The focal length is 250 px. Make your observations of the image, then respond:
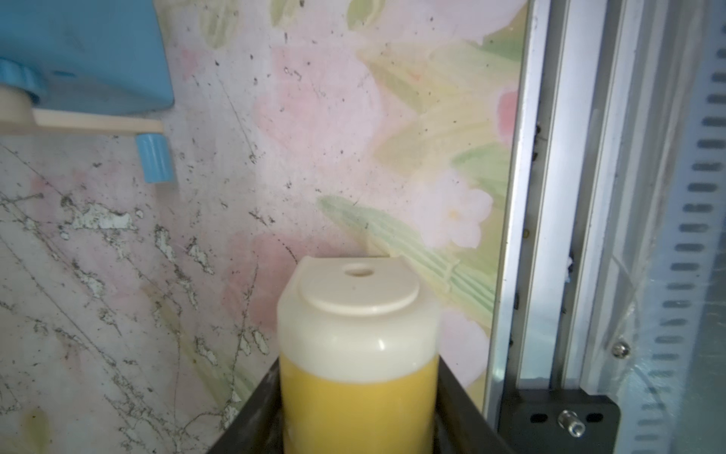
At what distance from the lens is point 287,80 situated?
0.129 m

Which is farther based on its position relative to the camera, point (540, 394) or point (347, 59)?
point (540, 394)

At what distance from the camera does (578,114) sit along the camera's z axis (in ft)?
0.455

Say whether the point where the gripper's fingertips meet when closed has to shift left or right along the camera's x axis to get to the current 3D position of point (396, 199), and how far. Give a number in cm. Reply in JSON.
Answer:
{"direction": "right", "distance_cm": 2.1}

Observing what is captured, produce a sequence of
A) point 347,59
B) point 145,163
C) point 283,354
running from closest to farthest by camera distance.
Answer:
point 283,354 → point 145,163 → point 347,59

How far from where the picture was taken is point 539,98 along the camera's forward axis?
0.449 ft

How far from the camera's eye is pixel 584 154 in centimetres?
14.2

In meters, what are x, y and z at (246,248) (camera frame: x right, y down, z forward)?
(-0.061, 0.015, 0.140)

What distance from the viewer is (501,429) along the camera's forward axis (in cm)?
16.1

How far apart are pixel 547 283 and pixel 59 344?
0.283 metres

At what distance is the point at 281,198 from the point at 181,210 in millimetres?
53

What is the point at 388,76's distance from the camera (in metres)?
0.131

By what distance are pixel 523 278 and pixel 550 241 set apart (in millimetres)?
26

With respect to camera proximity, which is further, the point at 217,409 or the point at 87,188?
the point at 217,409

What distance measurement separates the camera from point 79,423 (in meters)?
0.150

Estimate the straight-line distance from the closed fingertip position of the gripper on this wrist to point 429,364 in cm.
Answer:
3.5

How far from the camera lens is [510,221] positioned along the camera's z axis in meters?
0.146

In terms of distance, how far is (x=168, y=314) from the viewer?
0.143m

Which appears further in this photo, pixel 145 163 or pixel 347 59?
pixel 347 59

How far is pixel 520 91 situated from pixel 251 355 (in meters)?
0.205

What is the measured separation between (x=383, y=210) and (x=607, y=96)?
0.135 meters

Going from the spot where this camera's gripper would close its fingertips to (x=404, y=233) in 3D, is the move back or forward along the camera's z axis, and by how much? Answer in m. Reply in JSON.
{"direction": "forward", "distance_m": 0.048}

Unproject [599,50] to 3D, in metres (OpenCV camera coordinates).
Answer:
(0.128, -0.084, 0.134)

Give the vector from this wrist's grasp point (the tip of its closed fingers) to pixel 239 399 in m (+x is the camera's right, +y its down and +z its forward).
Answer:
(-0.072, 0.051, 0.058)

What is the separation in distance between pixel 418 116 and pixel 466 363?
14.1cm

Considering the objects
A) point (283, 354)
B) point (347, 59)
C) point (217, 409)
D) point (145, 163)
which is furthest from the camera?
point (217, 409)

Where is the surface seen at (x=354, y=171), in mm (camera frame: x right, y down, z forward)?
(-2, -25, 137)
